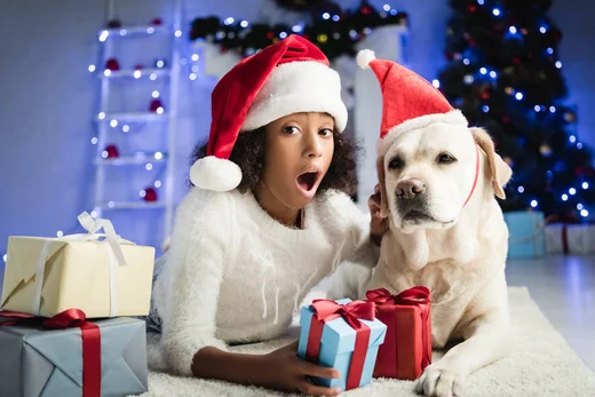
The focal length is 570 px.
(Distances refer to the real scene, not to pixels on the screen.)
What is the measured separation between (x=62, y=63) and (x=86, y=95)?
0.45 meters

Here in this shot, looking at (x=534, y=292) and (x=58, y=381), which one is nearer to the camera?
(x=58, y=381)

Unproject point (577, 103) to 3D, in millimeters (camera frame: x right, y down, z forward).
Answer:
(2601, -883, 5261)

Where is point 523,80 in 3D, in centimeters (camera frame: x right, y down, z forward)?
(182, -95, 455)

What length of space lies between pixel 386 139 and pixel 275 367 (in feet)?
2.32

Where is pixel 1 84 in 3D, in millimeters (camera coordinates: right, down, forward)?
(-3116, -1206, 6059)

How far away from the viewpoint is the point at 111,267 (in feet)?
3.79

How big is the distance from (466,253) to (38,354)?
100cm

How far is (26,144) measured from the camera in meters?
5.97

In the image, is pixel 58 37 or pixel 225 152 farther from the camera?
pixel 58 37

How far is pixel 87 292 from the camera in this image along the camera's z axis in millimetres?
1119

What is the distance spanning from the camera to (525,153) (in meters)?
4.51

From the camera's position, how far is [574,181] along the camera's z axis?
460 centimetres

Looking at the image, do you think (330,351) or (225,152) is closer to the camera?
(330,351)

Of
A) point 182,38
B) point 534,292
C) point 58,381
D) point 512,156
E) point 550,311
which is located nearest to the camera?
point 58,381

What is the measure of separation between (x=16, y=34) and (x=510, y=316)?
19.4 feet

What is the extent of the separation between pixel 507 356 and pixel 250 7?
4.90 meters

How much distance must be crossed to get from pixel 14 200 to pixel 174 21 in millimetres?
2478

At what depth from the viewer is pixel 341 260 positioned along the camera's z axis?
172cm

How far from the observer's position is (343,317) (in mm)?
1136

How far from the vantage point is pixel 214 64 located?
5.22 meters

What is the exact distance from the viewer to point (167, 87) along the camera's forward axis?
5.53 metres

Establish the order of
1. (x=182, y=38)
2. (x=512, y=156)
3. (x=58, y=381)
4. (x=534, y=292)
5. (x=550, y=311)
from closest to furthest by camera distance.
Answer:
(x=58, y=381)
(x=550, y=311)
(x=534, y=292)
(x=512, y=156)
(x=182, y=38)
